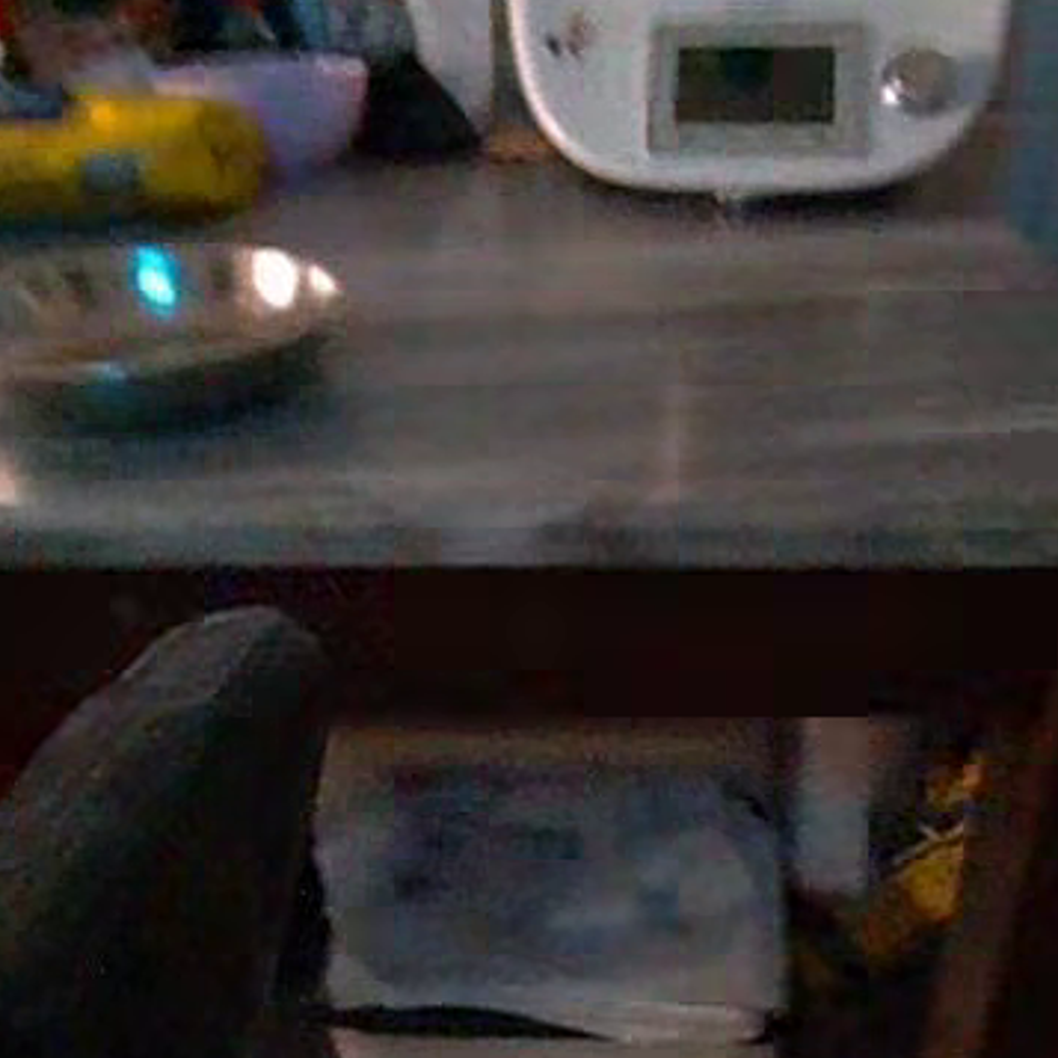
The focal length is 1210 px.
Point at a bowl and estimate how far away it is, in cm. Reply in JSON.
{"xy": [125, 339], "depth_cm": 47.2}
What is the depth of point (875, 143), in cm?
65.3
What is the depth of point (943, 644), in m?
0.37
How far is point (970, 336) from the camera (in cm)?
47.9
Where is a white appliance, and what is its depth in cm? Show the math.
Position in the image: (804, 51)
Opposite edges: (517, 54), (1003, 54)
Span in pixels = 1003 − 517 = 486 px
Real span ≈ 26.8 cm
Depth = focal length × real span / span in pixels = 1210 × 26.8 / 486 = 66.7 cm
